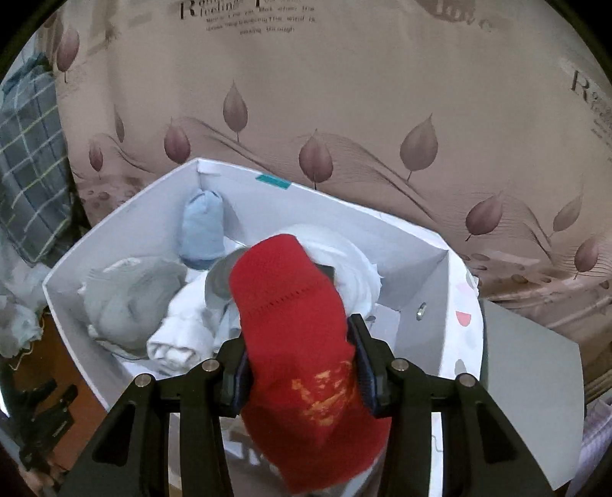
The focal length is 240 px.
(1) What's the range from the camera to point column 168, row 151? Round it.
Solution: about 39 cm
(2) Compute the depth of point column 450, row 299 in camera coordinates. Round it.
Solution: about 15 cm
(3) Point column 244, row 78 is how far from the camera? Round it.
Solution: about 27 cm
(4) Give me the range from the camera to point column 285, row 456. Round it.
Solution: about 8 cm
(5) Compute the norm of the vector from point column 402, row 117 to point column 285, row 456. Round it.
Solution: about 36 cm
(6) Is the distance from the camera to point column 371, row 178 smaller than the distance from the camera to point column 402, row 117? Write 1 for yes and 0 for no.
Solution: 0
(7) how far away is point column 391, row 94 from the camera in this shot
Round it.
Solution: about 24 cm
